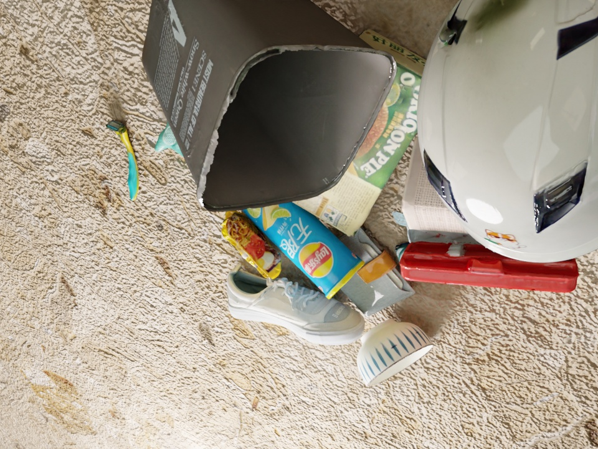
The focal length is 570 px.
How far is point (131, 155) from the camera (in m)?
0.897
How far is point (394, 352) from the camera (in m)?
0.817
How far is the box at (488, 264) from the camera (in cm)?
68.5
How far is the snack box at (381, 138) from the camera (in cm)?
71.0
